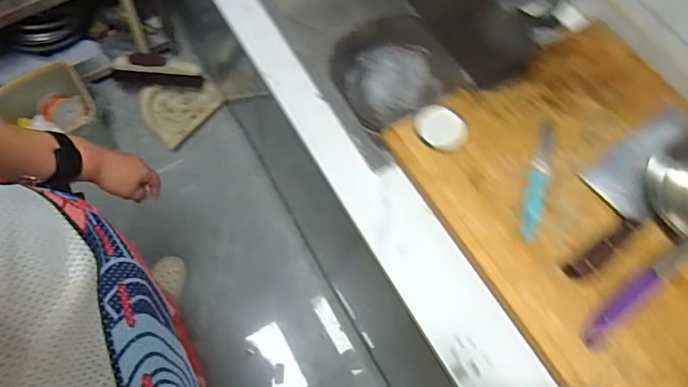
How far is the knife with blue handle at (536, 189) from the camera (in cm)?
68.5
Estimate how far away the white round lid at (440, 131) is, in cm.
71.7
